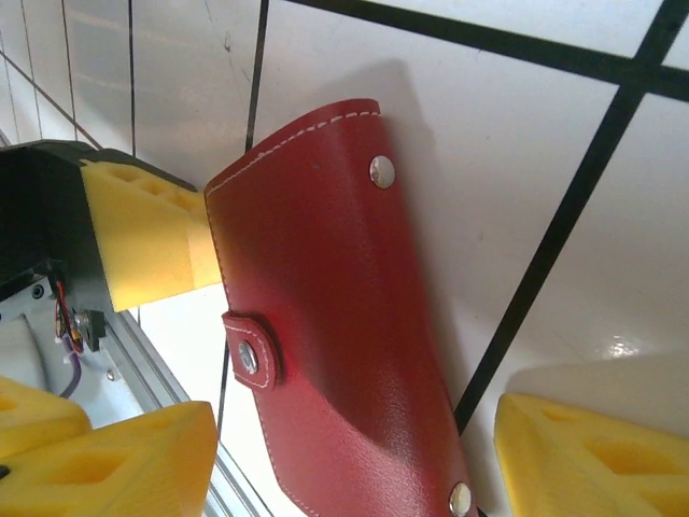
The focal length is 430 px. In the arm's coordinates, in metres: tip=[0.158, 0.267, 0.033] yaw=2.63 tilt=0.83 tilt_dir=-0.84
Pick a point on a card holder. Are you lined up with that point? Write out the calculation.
Card holder: at (334, 333)
Where the gripper would land, going straight down: (362, 415)
Error right in the image ≈ -0.008 m
Error up in the image ≈ 0.017 m
Image right, in the arm's axes = (cos(yaw), sin(yaw)) = (cos(2.63), sin(2.63)) = (-0.872, 0.490)
Image up, in the arm's axes = (-sin(yaw), cos(yaw)) = (-0.490, -0.872)
Move = error right × image right + error up × image up = -0.008 × (-0.872, 0.490) + 0.017 × (-0.490, -0.872) = (-0.001, -0.019) m
Goal = tip + move = (0.158, 0.267) + (-0.001, -0.019) = (0.157, 0.248) m
Length of the move = √((-0.001)² + (-0.019)²) = 0.019 m
Lined up (within 0.02 m)? 0.019 < 0.02, so yes
